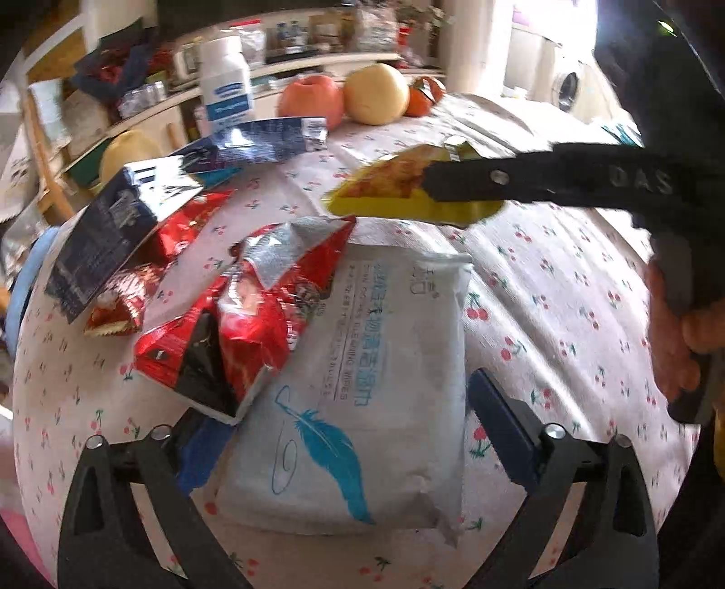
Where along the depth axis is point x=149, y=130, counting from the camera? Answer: 753 millimeters
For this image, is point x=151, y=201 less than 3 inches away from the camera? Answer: no
